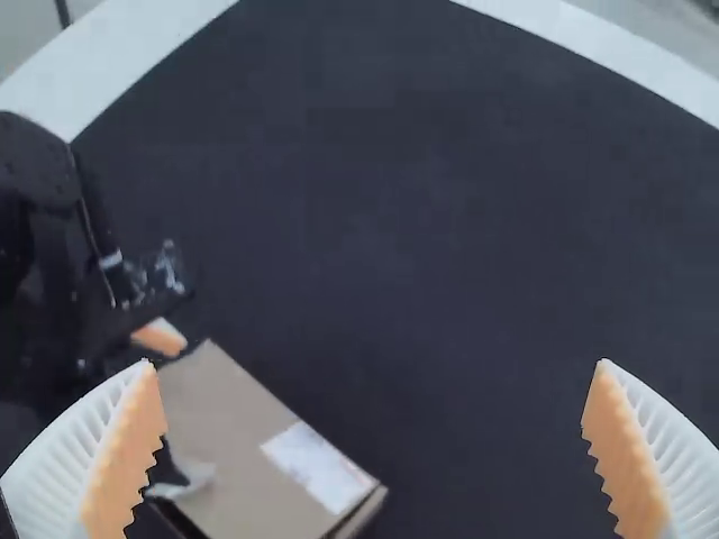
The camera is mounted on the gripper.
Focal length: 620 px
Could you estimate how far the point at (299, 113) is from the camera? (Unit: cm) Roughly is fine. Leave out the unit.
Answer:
72
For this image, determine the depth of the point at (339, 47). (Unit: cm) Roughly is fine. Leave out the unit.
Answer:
80
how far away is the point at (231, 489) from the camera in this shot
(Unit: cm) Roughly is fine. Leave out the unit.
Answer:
39
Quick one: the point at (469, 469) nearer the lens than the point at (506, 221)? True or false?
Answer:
True
